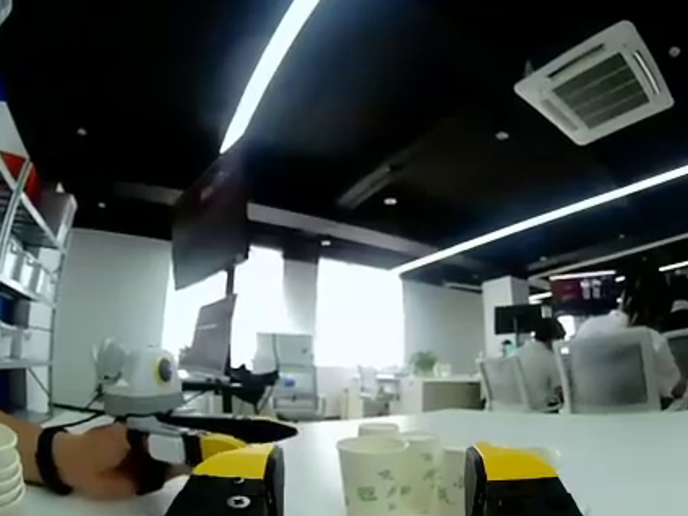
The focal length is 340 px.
[request] If I drew a straight line from point x=461, y=276 to point x=249, y=344, how long would it be? I need it in m.
[reply] 4.16 meters
[request] If I drew a straight line from point x=106, y=231 to point x=563, y=59, how long would it be? I need it in m.
[reply] 5.61 meters
[request] If I drew a straight line from point x=399, y=250 to point x=398, y=447, how long would it be? I need it in m.
[reply] 5.39 meters
[request] Point x=563, y=59 is less than 3 meters from camera, true?
[reply] yes
[request] How far into the scene is point x=239, y=17, counting from the camera? I need it in m.
[reply] 1.80 meters
[request] How far from the camera would you say point x=106, y=231 is? I need it in m.
[reply] 4.27 meters
[request] Check if point x=461, y=276 is closer to camera than point x=399, y=250.
[reply] no
[request] Looking at this photo, would you say point x=249, y=344 is nearer to the camera than point x=398, y=447?
[reply] no
